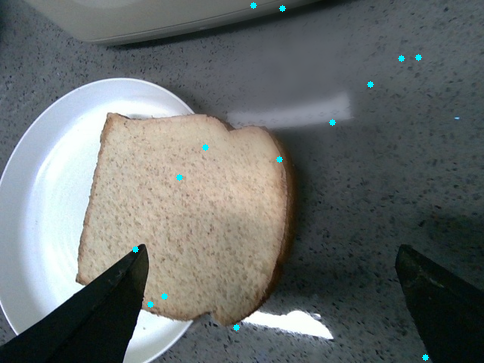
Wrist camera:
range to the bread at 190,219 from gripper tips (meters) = 0.06
